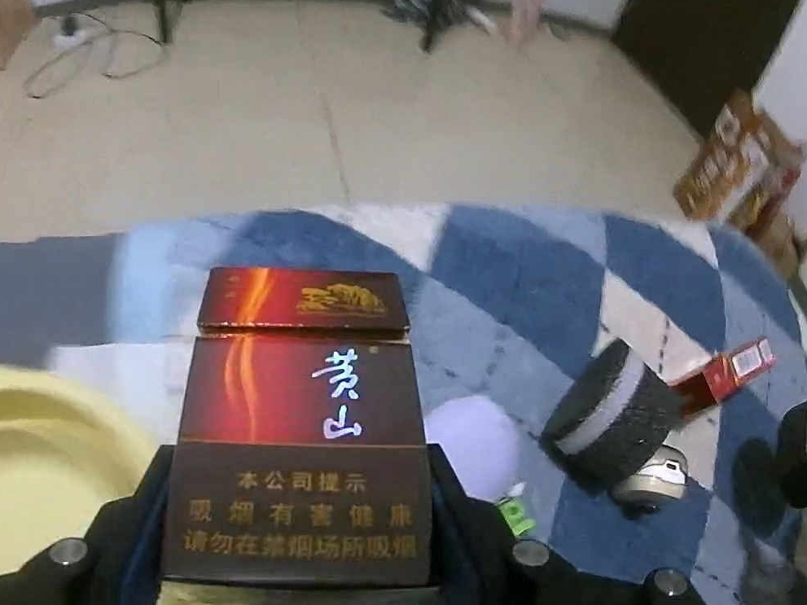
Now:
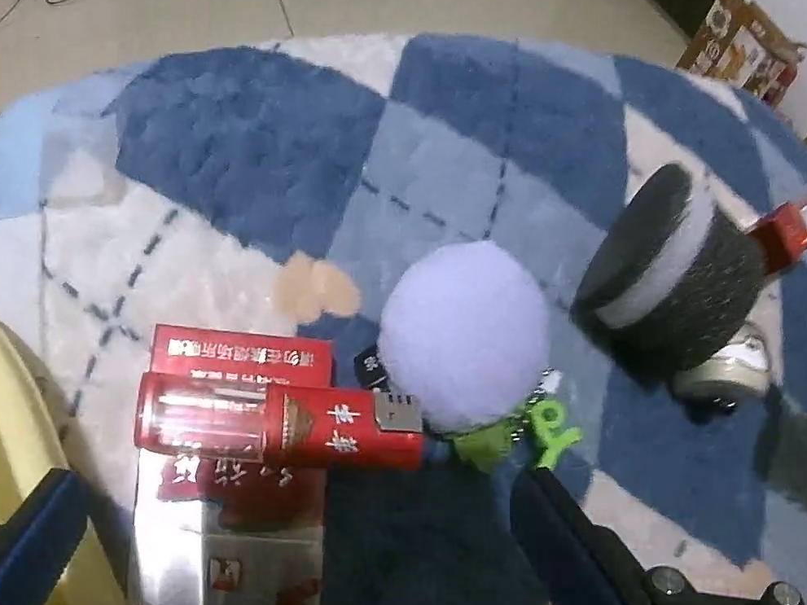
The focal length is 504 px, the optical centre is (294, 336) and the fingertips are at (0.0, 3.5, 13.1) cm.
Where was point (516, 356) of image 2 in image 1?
[493, 474]
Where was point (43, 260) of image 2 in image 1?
[167, 380]
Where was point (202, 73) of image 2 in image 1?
[287, 241]
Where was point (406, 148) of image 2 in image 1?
[435, 317]
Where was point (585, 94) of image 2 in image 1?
[575, 264]
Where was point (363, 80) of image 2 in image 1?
[407, 257]
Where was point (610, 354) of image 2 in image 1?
[565, 471]
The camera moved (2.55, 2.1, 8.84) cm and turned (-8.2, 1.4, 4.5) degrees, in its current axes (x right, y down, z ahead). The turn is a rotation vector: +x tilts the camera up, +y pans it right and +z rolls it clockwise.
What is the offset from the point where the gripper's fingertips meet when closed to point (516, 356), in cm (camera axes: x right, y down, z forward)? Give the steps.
In image 1: (493, 474)
Lens distortion: too large to triangulate
Estimated depth ≈ 14.6 cm
Right of the camera ≈ 6.9 cm
Down from the camera ≈ 0.6 cm
Offset = (right, down, depth) - fingertips = (6.9, 0.6, 14.6) - (0.0, 3.5, 13.1) = (6.9, -2.9, 1.5) cm
Between the fingers? no
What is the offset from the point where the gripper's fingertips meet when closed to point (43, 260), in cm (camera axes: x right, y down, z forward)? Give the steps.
In image 1: (167, 380)
Lens distortion: too large to triangulate
Estimated depth ≈ 18.0 cm
Right of the camera ≈ -9.9 cm
Down from the camera ≈ -3.0 cm
Offset = (right, down, depth) - fingertips = (-9.9, -3.0, 18.0) - (0.0, 3.5, 13.1) = (-9.9, -6.5, 4.9) cm
Between the fingers? no
